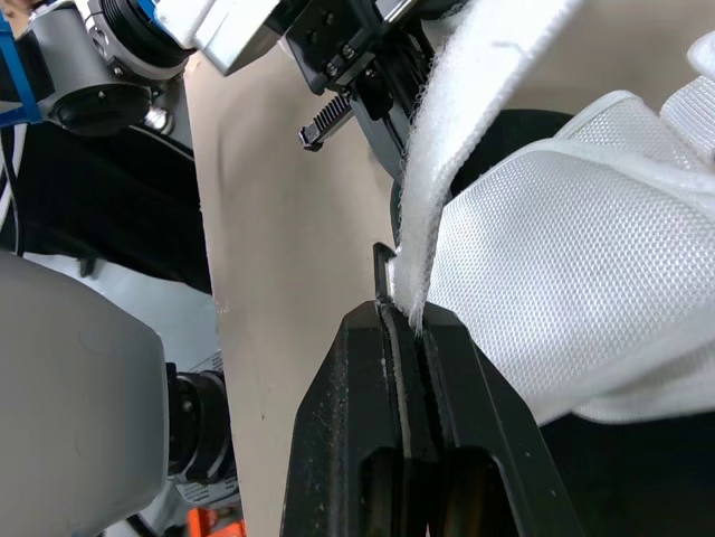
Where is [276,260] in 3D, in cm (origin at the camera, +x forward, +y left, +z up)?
(28.0, 5.4, 0.6)

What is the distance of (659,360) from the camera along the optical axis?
10.2 cm

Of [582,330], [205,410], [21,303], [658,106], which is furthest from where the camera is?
[205,410]

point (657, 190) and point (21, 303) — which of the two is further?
point (21, 303)

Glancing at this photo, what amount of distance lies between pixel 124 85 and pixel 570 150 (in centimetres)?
26.3

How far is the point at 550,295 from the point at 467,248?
0.03m

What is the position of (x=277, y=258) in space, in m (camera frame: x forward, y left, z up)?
(0.280, 0.053, 0.007)

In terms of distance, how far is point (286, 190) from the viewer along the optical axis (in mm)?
289

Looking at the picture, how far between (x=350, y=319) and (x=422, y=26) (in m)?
0.15

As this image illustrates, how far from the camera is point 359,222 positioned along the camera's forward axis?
245 millimetres

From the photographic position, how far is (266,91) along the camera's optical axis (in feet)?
1.08

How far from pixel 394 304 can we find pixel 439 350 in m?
0.01

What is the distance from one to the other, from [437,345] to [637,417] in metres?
0.08

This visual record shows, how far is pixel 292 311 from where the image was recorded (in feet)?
0.86

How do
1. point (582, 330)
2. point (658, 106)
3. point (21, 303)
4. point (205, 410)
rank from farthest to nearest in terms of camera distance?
point (205, 410)
point (21, 303)
point (658, 106)
point (582, 330)

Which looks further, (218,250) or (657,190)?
(218,250)

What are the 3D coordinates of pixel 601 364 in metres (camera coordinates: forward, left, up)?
(0.109, -0.061, -0.024)

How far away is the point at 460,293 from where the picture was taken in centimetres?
14.4

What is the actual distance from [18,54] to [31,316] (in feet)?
0.52

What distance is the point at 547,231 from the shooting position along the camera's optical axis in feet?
0.43

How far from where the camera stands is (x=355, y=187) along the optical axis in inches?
9.94

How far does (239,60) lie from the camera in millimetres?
139

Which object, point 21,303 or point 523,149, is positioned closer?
point 523,149
